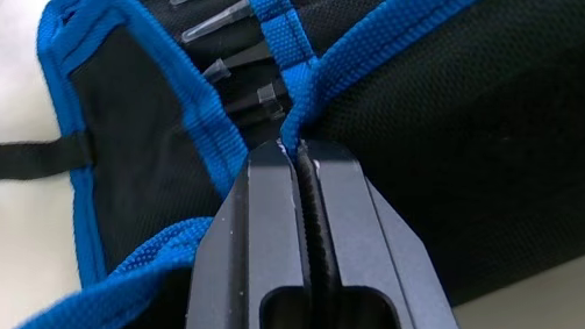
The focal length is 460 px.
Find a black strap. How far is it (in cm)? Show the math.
Pixel: (20, 161)
Endpoints: (5, 144), (9, 178)
Size in pixels = sqrt((9 - 5)^2 + (178 - 144)^2) = 34 px
True size: about 1.3 cm
Depth = focal length * true size / size in pixels = 460 * 1.3 / 34 = 17.6 cm
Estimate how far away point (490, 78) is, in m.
0.08
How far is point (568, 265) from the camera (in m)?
0.09
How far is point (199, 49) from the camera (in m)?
0.15
